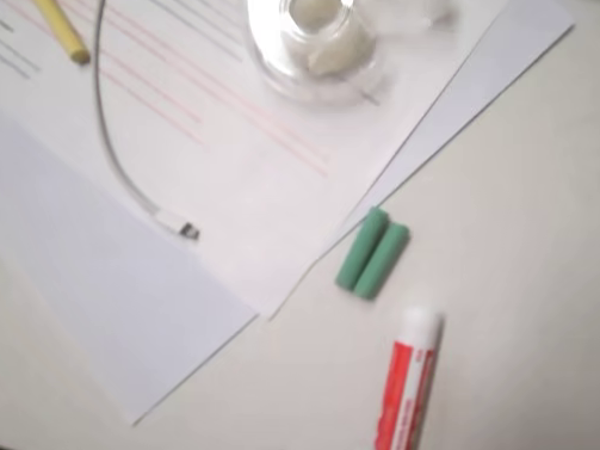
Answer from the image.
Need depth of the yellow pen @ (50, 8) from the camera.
I'd say 23 centimeters.

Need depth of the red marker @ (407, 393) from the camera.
I'd say 18 centimeters.

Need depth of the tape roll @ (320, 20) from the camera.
I'd say 19 centimeters.

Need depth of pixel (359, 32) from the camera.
I'd say 19 centimeters.

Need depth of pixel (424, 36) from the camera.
I'd say 21 centimeters.

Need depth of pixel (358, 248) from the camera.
I'd say 19 centimeters.

